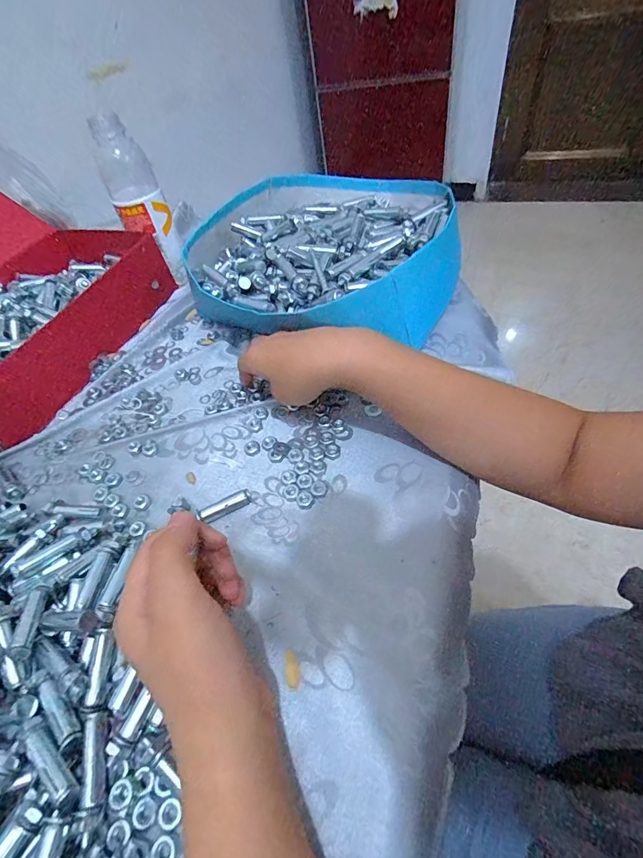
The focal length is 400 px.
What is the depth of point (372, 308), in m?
0.42
